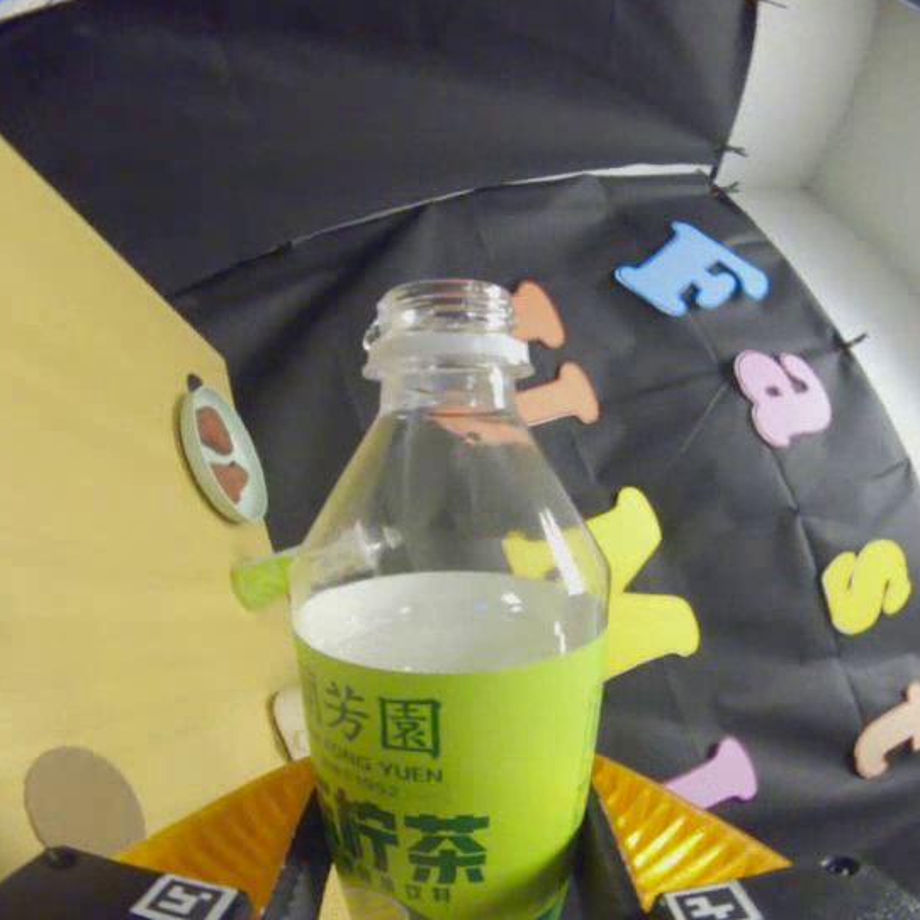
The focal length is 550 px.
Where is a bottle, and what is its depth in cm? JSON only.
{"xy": [450, 583], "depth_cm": 8.9}
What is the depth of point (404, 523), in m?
0.093
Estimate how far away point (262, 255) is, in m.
0.940
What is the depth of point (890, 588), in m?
0.909
